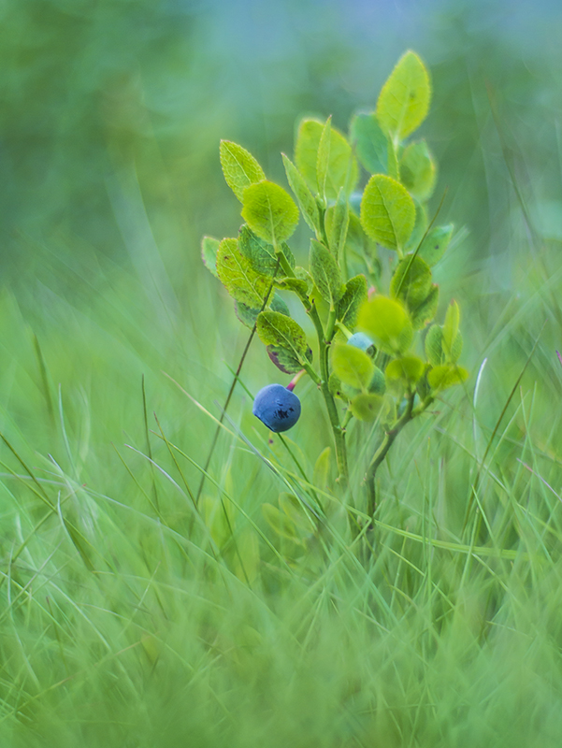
Q: Looking at this photo, what's the depth of the plant stem at 331,401 (inches)? Number only.
A: 5.8
Q: Distance from the ripe blue blueberry at 277,408 to the green leaf at 404,97 (inches)? Number only.
A: 2.3
Q: Compute the depth of the ripe blue blueberry at 277,408 in camera coordinates. Measure in inches. Number only.
A: 5.7
